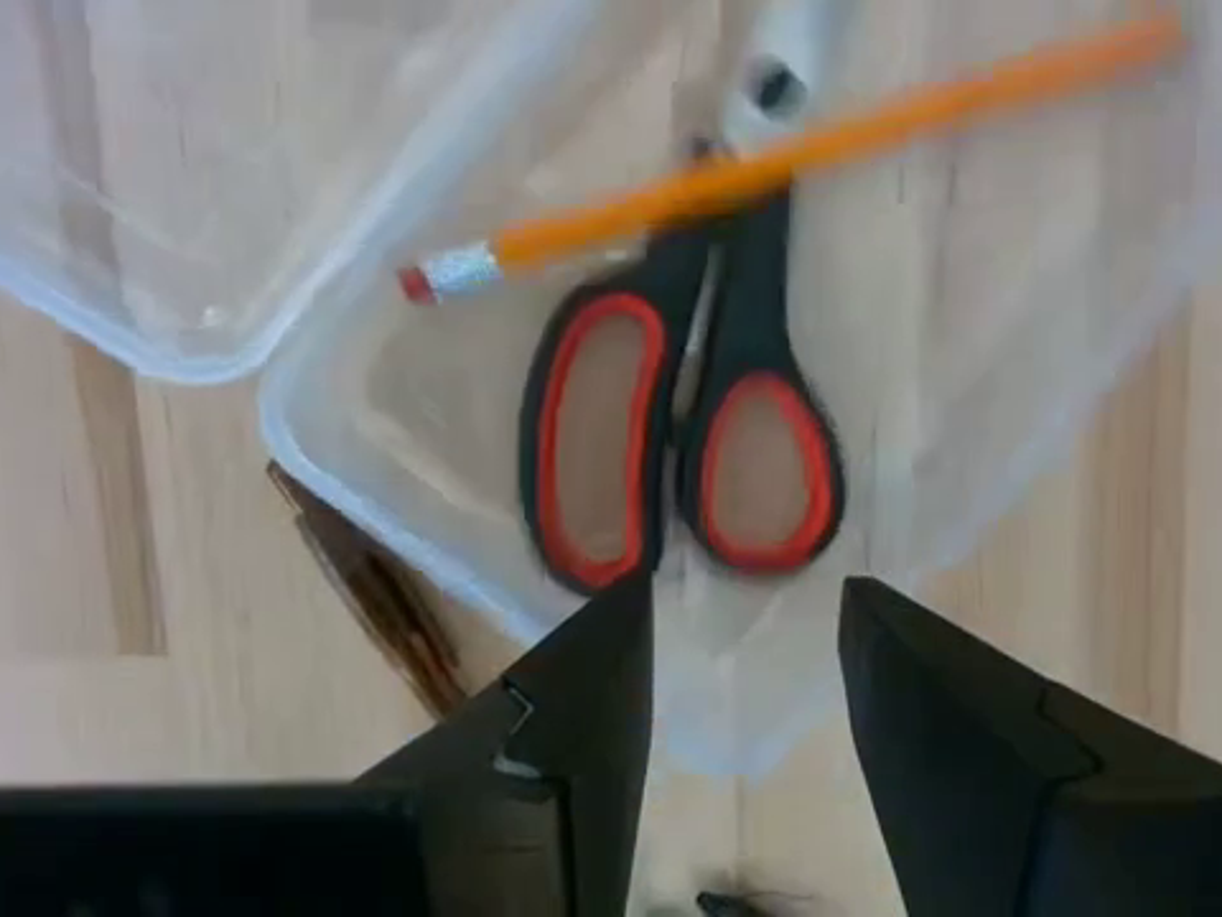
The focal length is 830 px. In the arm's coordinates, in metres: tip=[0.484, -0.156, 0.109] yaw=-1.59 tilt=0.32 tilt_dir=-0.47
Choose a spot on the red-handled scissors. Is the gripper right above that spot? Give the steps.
Red-handled scissors: pixel (681, 436)
Where the gripper would land: (666, 524)
Offset right in the picture ≈ 0.004 m
Offset up in the picture ≈ 0.021 m
Picture right, in the arm's axes = (cos(yaw), sin(yaw)) = (cos(-1.59), sin(-1.59)) = (-0.019, -1.000)
Picture up, in the arm's axes = (-sin(yaw), cos(yaw)) = (1.000, -0.019)
Move = offset right · picture right + offset up · picture up = 0.004 · (-0.019, -1.000) + 0.021 · (1.000, -0.019) = (0.021, -0.004) m
Target = tip + move = (0.484, -0.156) + (0.021, -0.004) = (0.505, -0.160) m
Length of the move = √(0.021² + (-0.004)²) = 0.021 m
Lined up (within 0.02 m)? 0.021 ≥ 0.02, so no
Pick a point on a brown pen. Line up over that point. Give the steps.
Brown pen: pixel (375, 599)
Where the gripper would land: (666, 524)
Offset right in the picture ≈ -0.069 m
Offset up in the picture ≈ -0.016 m
Picture right, in the arm's axes = (cos(yaw), sin(yaw)) = (cos(-1.59), sin(-1.59)) = (-0.019, -1.000)
Picture up, in the arm's axes = (-sin(yaw), cos(yaw)) = (1.000, -0.019)
Move = offset right · picture right + offset up · picture up = -0.069 · (-0.019, -1.000) + (-0.016) · (1.000, -0.019) = (-0.015, 0.069) m
Target = tip + move = (0.484, -0.156) + (-0.015, 0.069) = (0.469, -0.087) m
Length of the move = √((-0.015)² + 0.069²) = 0.071 m
Already lined up (within 0.02 m)? 0.071 ≥ 0.02, so no
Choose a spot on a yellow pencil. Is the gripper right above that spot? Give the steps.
Yellow pencil: pixel (795, 154)
Where the gripper would land: (666, 524)
Offset right in the picture ≈ 0.029 m
Offset up in the picture ≈ 0.086 m
Picture right, in the arm's axes = (cos(yaw), sin(yaw)) = (cos(-1.59), sin(-1.59)) = (-0.019, -1.000)
Picture up, in the arm's axes = (-sin(yaw), cos(yaw)) = (1.000, -0.019)
Move = offset right · picture right + offset up · picture up = 0.029 · (-0.019, -1.000) + 0.086 · (1.000, -0.019) = (0.085, -0.031) m
Target = tip + move = (0.484, -0.156) + (0.085, -0.031) = (0.569, -0.187) m
Length of the move = √(0.085² + (-0.031)²) = 0.090 m
Lined up (within 0.02 m)? 0.090 ≥ 0.02, so no
